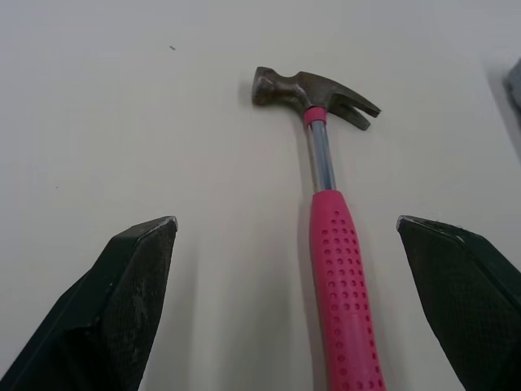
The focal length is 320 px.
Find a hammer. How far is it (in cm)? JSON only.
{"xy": [313, 95], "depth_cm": 18.0}
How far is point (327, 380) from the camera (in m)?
0.128
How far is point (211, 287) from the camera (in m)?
0.137
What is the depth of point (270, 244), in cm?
15.1
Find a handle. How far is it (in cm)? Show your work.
Location: (352, 358)
Opposite edges: (317, 297), (366, 288)
Size in the image = √((366 - 317)² + (297 - 288)²) = 50 px
Physical size ≈ 2.0 cm
Depth = focal length · physical size / size in the image = 320 · 2.0 / 50 = 12.8 cm
